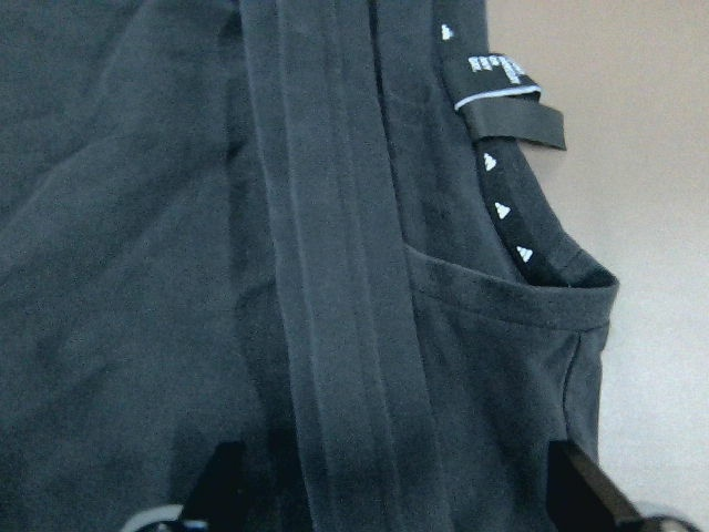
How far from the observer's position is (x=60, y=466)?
0.454 feet

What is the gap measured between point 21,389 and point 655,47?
0.303 meters

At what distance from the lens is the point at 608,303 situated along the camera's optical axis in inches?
7.57

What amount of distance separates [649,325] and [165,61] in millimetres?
208

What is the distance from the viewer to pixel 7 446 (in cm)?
13.4

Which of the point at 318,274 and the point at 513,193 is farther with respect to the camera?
the point at 513,193

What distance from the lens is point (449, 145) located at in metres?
0.199

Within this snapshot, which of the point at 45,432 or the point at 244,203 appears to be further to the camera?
the point at 244,203

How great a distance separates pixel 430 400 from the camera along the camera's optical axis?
171 millimetres

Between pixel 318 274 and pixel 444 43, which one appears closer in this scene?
pixel 318 274

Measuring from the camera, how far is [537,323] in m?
0.185

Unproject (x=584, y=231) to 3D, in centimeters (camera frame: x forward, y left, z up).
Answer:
(21.4, -9.5, 1.4)

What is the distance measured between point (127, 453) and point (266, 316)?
0.055 m

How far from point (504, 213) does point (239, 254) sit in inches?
4.03

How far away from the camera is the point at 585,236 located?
21.3 cm

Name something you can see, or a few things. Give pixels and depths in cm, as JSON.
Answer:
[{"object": "label", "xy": [499, 93], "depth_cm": 20.4}]

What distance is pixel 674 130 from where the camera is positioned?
24.1 cm

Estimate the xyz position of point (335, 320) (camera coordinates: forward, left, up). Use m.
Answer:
(0.160, 0.006, -0.018)
